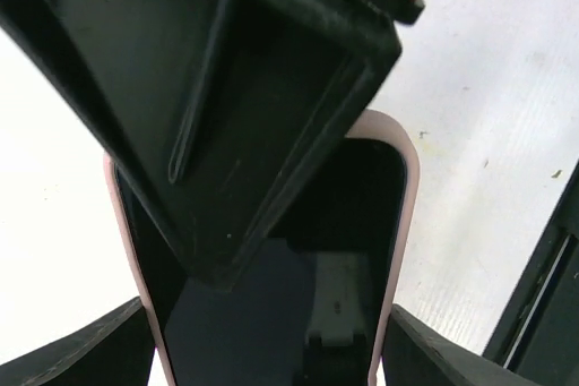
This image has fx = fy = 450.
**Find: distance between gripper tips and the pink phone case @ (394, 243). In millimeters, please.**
50

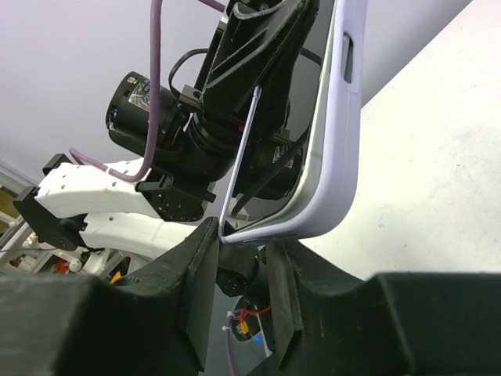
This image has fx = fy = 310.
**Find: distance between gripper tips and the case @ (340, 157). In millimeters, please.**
77

